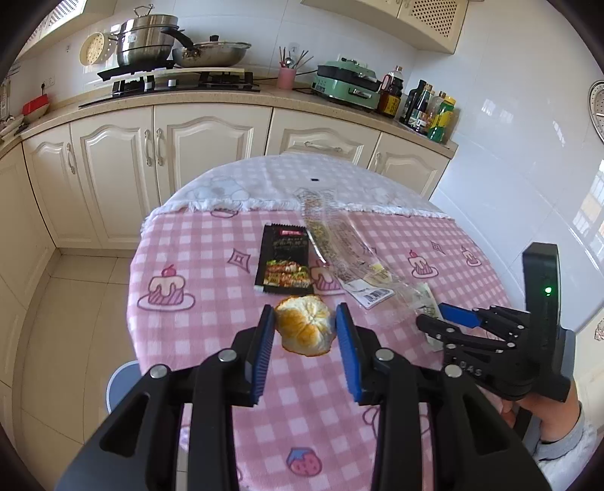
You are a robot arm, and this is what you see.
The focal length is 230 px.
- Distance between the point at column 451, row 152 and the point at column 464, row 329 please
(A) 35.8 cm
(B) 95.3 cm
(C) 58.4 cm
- B
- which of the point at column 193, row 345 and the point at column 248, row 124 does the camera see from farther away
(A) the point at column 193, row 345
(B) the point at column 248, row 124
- B
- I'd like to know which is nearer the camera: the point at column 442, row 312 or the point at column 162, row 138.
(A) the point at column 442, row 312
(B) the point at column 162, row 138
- A
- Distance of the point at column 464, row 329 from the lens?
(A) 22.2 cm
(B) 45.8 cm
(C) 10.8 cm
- A
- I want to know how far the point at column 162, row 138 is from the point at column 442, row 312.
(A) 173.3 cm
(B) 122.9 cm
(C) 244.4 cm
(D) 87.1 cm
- D
